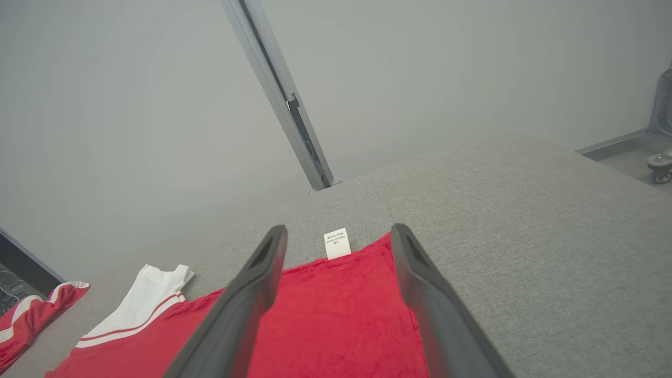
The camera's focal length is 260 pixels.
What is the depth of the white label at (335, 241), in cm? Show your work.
True size ~ 2.8 cm
Edge pixels: (333, 231), (339, 256)
Size in pixels = sqrt((339 - 333)**2 + (256 - 231)**2) = 26 px
Depth = focal length * true size / size in pixels = 260 * 2.8 / 26 = 28.0 cm
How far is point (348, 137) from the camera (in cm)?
68.8
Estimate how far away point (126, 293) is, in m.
0.388
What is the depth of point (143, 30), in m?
0.545
